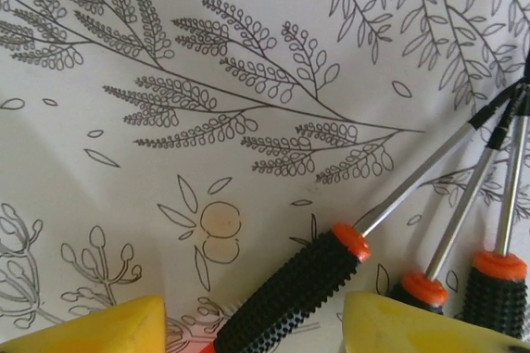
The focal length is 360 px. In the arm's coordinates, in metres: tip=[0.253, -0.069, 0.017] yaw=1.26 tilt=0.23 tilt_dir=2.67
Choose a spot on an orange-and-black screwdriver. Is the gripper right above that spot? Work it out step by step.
Orange-and-black screwdriver: pixel (496, 301)
Where the gripper would land: (255, 311)
Error right in the picture ≈ 0.060 m
Error up in the picture ≈ 0.003 m
Picture right, in the arm's axes = (cos(yaw), sin(yaw)) = (cos(1.26), sin(1.26)) = (0.306, 0.952)
Picture up, in the arm's axes = (-sin(yaw), cos(yaw)) = (-0.952, 0.306)
Move = error right * picture right + error up * picture up = 0.060 * (0.306, 0.952) + 0.003 * (-0.952, 0.306) = (0.016, 0.058) m
Goal = tip + move = (0.253, -0.069) + (0.016, 0.058) = (0.269, -0.011) m
Distance to move = sqrt(0.016^2 + 0.058^2) = 0.060 m
Lined up (within 0.02 m)? 0.060 >= 0.02, so no
